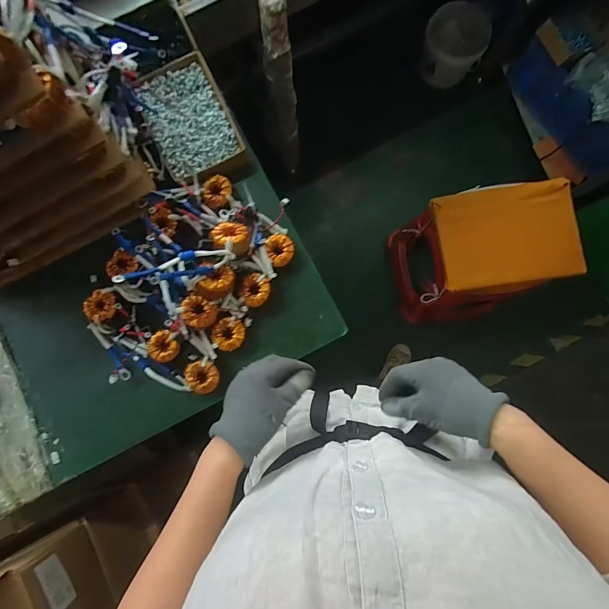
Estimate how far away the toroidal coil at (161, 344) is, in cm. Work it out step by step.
Opposite edges: (164, 329), (164, 363)
True size ~ 5.9 cm
Size in the image = 363 - 329 = 34 px
Focal length ~ 350 px
Depth = focal length * true size / size in the image = 350 * 5.9 / 34 = 60.7 cm
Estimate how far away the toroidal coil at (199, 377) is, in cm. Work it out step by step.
Opposite edges: (183, 377), (220, 377)
True size ~ 6.1 cm
Size in the image = 220 - 183 = 37 px
Depth = focal length * true size / size in the image = 350 * 6.1 / 37 = 57.7 cm
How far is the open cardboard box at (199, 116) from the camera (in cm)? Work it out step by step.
Opposite edges: (175, 60), (231, 175)
True size ~ 23.8 cm
Size in the image = sqrt((231 - 175)**2 + (175 - 60)**2) = 128 px
Depth = focal length * true size / size in the image = 350 * 23.8 / 128 = 65.1 cm
